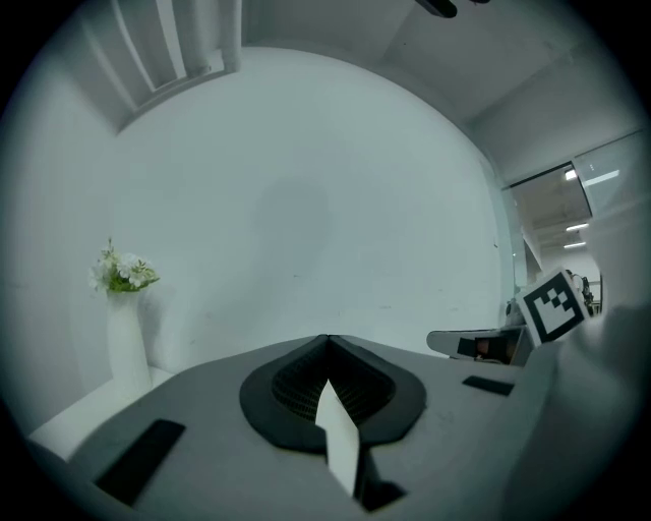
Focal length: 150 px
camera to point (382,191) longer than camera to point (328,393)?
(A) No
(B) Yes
(B) Yes

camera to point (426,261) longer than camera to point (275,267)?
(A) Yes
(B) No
(A) Yes

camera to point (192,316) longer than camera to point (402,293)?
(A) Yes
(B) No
(B) No

